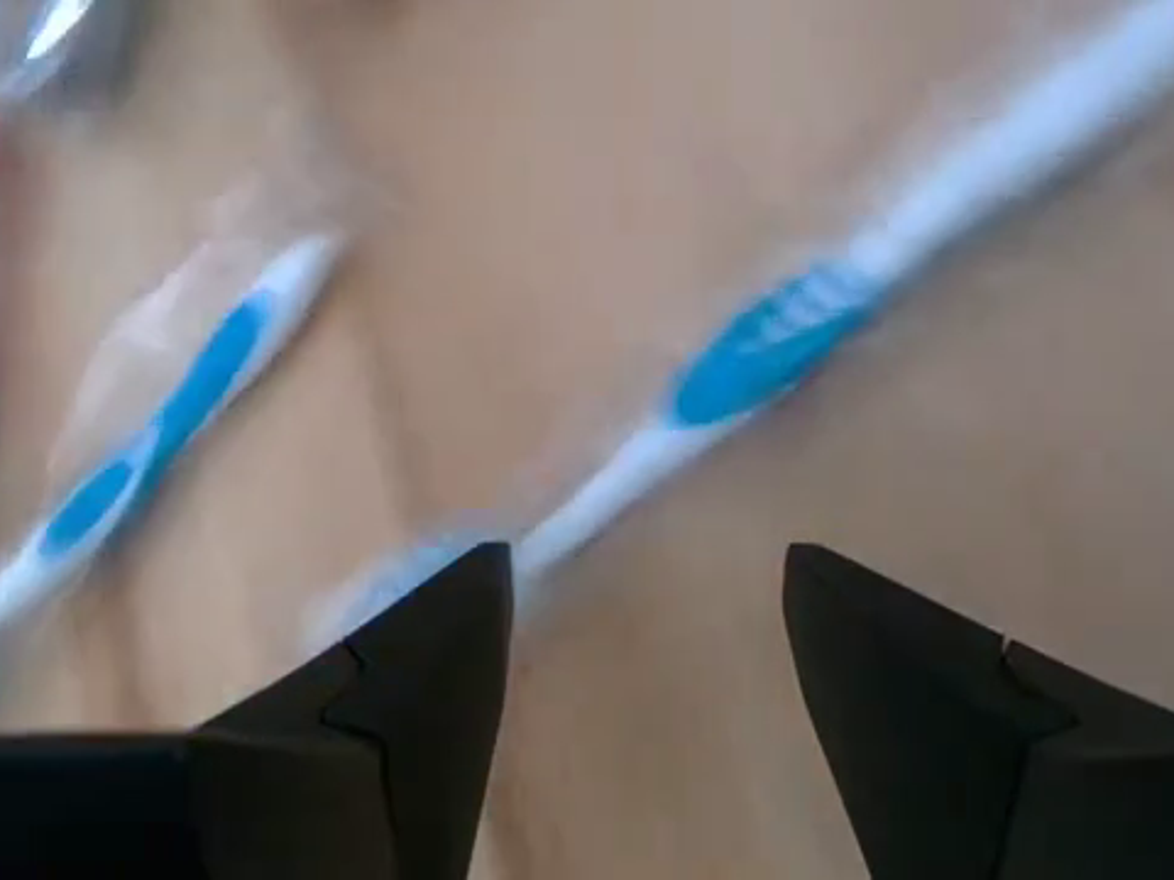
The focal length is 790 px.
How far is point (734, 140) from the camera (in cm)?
12.9
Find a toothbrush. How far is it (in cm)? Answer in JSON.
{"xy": [111, 497], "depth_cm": 16.3}
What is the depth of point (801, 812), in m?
0.118
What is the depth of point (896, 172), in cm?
12.0
